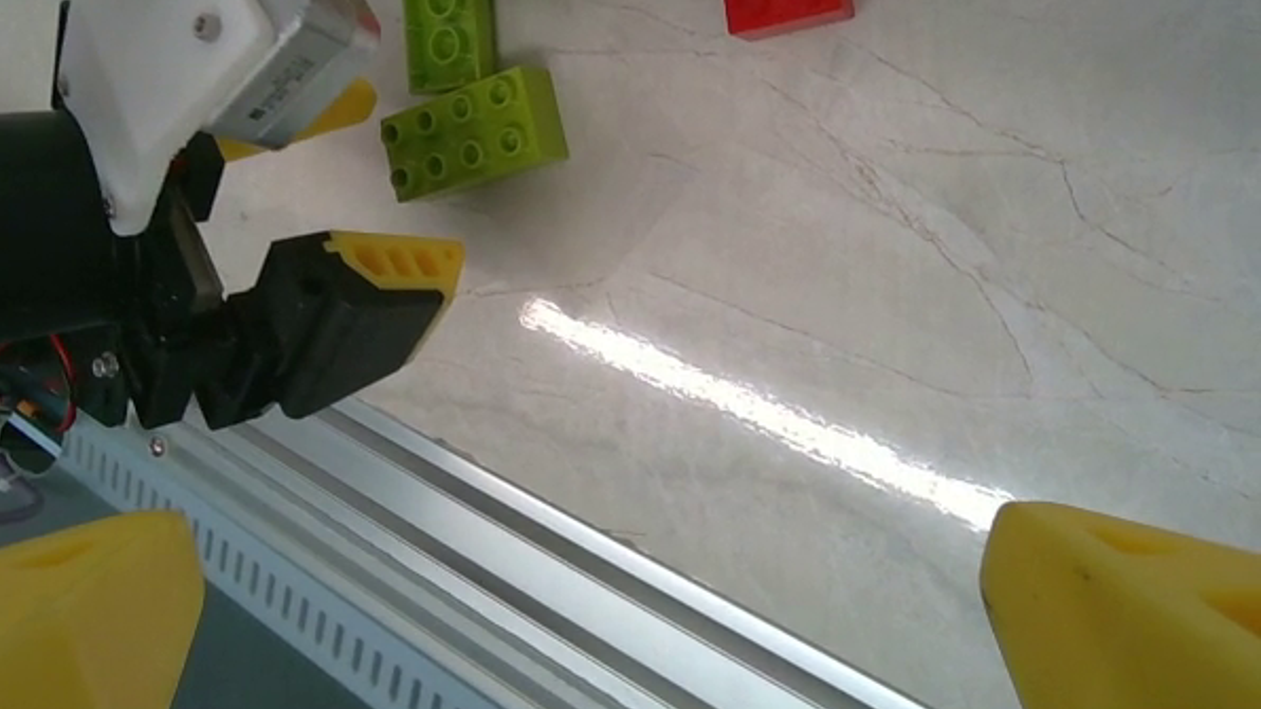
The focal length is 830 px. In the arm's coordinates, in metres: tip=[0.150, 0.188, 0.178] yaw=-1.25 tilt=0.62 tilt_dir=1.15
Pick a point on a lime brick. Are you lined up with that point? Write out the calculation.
Lime brick: pixel (487, 132)
Where the gripper would land if it went straight down: (860, 325)
Gap right in the picture: about -0.116 m
Gap up in the picture: about 0.061 m
Picture right, in the arm's axes = (cos(yaw), sin(yaw)) = (cos(-1.25), sin(-1.25)) = (0.315, -0.949)
Picture up, in the arm's axes = (-sin(yaw), cos(yaw)) = (0.949, 0.315)
Move = gap right * picture right + gap up * picture up = -0.116 * (0.315, -0.949) + 0.061 * (0.949, 0.315) = (0.021, 0.129) m
New position = tip + move = (0.150, 0.188) + (0.021, 0.129) = (0.171, 0.317) m
Distance to move = sqrt(0.021^2 + 0.129^2) = 0.131 m
Lined up (within 0.02 m)? 0.131 >= 0.02, so no
